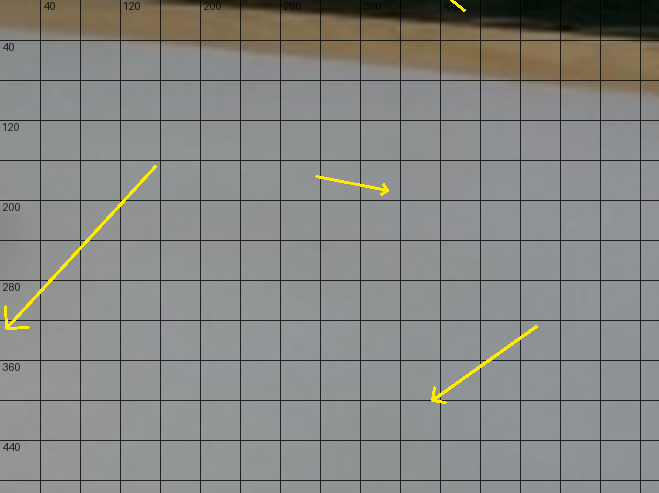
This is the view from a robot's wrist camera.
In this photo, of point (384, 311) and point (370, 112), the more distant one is point (370, 112).
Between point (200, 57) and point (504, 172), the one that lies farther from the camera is point (200, 57).
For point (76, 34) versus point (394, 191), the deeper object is point (76, 34).
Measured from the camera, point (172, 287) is 32.0 centimeters away.
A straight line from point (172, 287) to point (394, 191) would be 8.9 centimeters long.
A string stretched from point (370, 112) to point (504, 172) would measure 7.1 centimeters.
